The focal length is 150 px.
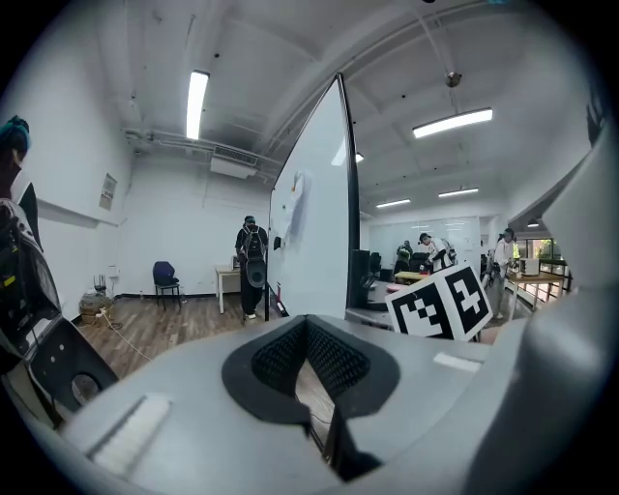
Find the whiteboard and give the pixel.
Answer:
(311, 233)

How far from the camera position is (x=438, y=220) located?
4.037 meters

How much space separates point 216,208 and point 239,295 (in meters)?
2.108

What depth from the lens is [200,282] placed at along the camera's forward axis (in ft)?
9.002

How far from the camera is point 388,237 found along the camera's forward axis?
5.378 metres

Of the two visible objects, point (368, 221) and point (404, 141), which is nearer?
point (404, 141)

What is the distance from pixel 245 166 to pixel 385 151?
326.6 centimetres

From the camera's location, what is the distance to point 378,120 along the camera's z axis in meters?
2.069

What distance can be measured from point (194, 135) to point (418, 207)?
659.3 cm

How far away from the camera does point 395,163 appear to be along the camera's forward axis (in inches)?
132.62

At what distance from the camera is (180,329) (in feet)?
4.751

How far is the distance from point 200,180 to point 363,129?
11.977 feet

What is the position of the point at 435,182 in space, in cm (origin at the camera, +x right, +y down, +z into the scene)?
(440.5, -219.4, 379.8)

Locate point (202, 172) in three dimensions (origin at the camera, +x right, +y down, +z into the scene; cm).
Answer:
(-238.4, -169.8, 273.7)

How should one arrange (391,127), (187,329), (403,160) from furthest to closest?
1. (403,160)
2. (391,127)
3. (187,329)

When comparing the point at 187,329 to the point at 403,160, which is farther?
the point at 403,160

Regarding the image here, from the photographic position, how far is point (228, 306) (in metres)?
2.492

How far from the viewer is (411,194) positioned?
189.29 inches
